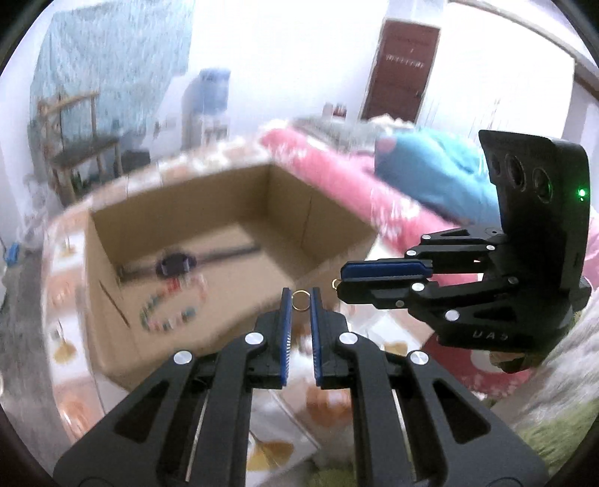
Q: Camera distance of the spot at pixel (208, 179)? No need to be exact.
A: about 299 millimetres
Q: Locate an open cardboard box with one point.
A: (232, 329)
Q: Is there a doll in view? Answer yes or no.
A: no
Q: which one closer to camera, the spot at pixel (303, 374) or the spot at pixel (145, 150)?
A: the spot at pixel (303, 374)
